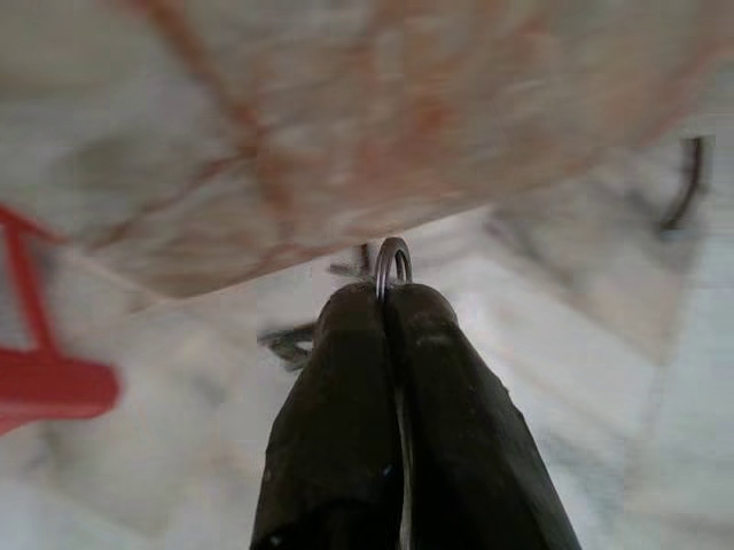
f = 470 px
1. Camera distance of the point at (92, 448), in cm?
I'd estimate 72.6cm.
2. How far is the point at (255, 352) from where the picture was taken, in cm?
Roughly 72.3cm from the viewpoint.
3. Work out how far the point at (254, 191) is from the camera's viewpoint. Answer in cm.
Close to 32.6cm.
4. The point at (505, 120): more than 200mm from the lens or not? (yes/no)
Yes.
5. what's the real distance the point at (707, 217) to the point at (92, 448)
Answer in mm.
Around 1080mm.
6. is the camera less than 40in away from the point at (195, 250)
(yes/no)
Yes.
